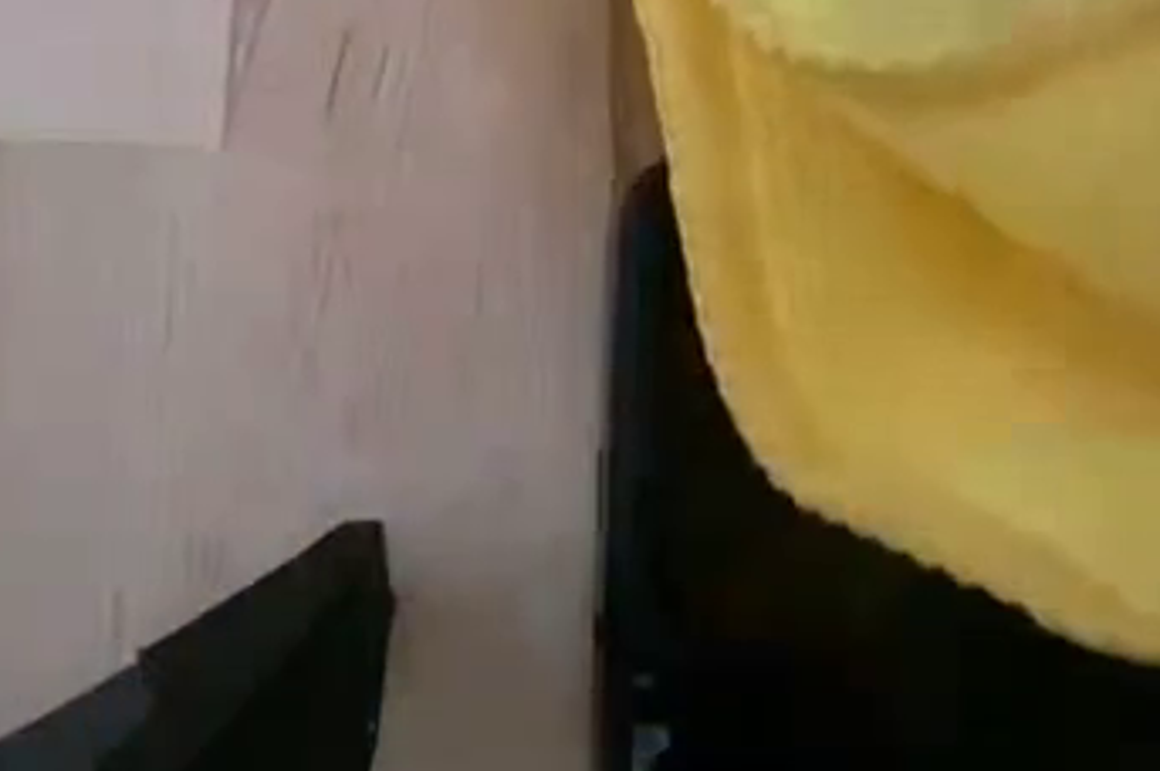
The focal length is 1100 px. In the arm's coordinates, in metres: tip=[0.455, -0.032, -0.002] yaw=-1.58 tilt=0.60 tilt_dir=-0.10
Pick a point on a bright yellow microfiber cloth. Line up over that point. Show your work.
Bright yellow microfiber cloth: at (1070, 292)
Going straight down, the gripper lands at: (634, 584)
Offset right in the picture ≈ 0.028 m
Offset up in the picture ≈ 0.018 m
Picture right, in the arm's axes = (cos(yaw), sin(yaw)) = (cos(-1.58), sin(-1.58)) = (-0.009, -1.000)
Picture up, in the arm's axes = (-sin(yaw), cos(yaw)) = (1.000, -0.009)
Move = offset right × picture right + offset up × picture up = 0.028 × (-0.009, -1.000) + 0.018 × (1.000, -0.009) = (0.018, -0.028) m
Goal = tip + move = (0.455, -0.032) + (0.018, -0.028) = (0.473, -0.060) m
Length of the move = √(0.018² + (-0.028)²) = 0.033 m
Already lined up (within 0.02 m)? 0.033 ≥ 0.02, so no
